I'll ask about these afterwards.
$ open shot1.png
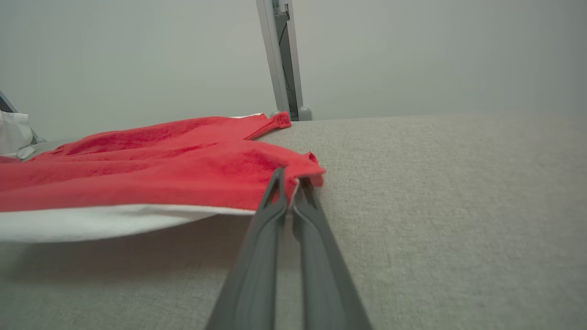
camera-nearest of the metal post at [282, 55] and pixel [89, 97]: the metal post at [282, 55]
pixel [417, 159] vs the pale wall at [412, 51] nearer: pixel [417, 159]
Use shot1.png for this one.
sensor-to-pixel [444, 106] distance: 0.582 m
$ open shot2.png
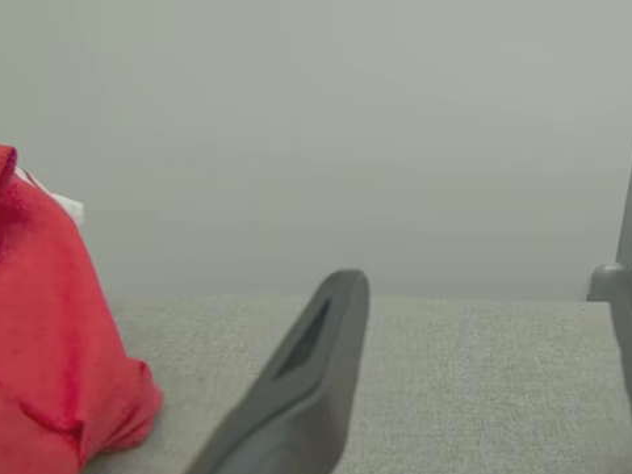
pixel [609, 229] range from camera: 0.667 m
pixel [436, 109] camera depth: 0.654 m
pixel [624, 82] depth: 0.609 m
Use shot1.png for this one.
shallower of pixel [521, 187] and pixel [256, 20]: pixel [521, 187]
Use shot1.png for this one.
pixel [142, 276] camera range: 0.153 m
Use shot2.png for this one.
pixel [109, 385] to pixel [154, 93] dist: 0.475 m
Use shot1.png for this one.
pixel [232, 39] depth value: 0.553 m
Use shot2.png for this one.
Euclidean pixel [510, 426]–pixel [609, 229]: 0.468 m
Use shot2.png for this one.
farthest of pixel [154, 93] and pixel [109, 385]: pixel [154, 93]
